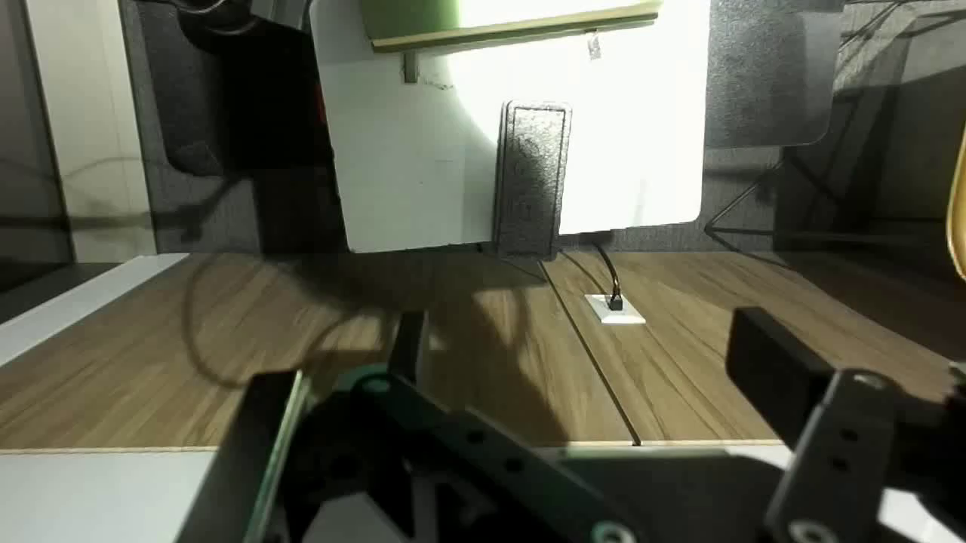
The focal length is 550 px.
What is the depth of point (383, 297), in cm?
118.4
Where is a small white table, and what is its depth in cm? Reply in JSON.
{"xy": [415, 182], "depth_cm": 45.5}
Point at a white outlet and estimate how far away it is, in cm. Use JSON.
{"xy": [621, 319], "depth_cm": 106.5}
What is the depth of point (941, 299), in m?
1.19
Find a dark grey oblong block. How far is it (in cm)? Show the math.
Location: (533, 182)
Opposite edges: (523, 257), (537, 103)
Apparent size = sqrt((537 - 523)^2 + (257 - 103)^2) = 155 px
Actual size: about 12.3 cm
Depth = focal length * actual size / apparent size = 550 * 12.3 / 155 = 43.6 cm
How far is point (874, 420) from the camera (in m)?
0.10
